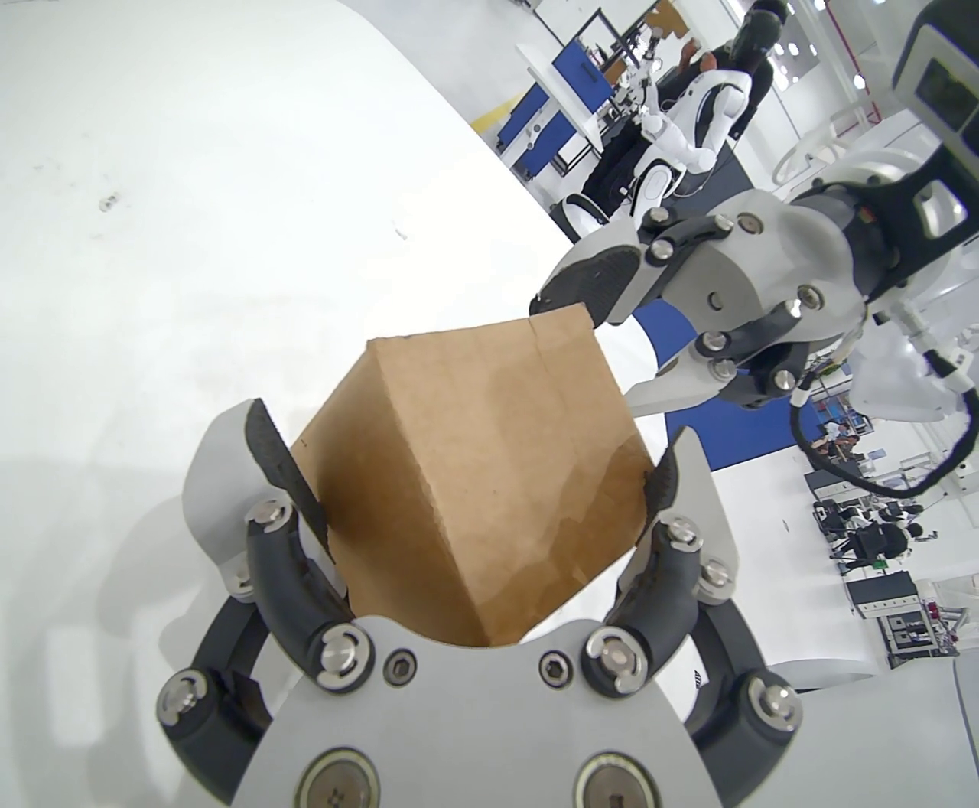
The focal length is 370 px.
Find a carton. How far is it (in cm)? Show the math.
Location: (474, 475)
Edge pixels: (424, 334), (537, 624)
Size in pixels = √((537 − 424)² + (624 − 334)²) = 311 px
Real size ≈ 7.8 cm
Depth = focal length × real size ÷ size in pixels = 370 × 7.8 ÷ 311 = 9.3 cm
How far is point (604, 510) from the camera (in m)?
0.107
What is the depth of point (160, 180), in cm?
15.4
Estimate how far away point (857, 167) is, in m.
0.152
